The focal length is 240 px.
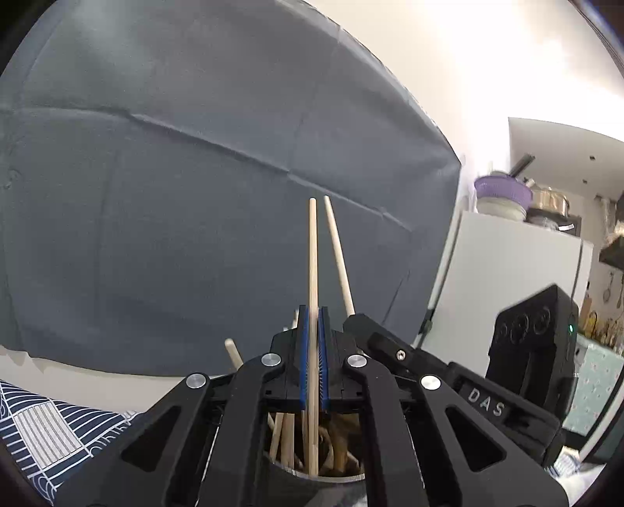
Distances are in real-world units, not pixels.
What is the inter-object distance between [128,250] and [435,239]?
679 mm

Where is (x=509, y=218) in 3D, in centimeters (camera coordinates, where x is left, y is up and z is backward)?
(-64.4, 11.5, -58.0)

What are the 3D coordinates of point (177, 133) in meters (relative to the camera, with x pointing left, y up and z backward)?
(0.143, 0.128, -0.204)

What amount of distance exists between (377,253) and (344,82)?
317 millimetres

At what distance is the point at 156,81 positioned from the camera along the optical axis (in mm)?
168

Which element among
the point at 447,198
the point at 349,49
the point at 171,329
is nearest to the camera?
the point at 171,329

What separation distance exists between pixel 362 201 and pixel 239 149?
223mm

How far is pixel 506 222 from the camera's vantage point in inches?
22.90

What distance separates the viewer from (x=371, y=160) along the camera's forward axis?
0.386 meters

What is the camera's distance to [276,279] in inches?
13.04

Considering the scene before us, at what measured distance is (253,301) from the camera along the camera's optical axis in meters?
0.318

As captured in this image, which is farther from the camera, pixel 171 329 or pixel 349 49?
pixel 349 49

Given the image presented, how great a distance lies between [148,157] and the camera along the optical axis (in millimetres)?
193

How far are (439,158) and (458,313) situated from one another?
0.492m

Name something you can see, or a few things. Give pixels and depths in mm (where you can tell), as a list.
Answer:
- wooden chopstick (312, 253)
- blue-and-white patterned tablecloth (43, 429)
- round holder (311, 481)
- dark grey cloth backdrop (195, 176): 231 mm
- white fridge (507, 281): 560 mm

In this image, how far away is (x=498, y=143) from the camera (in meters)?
0.976

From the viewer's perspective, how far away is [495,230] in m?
0.612

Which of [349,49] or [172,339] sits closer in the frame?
[172,339]
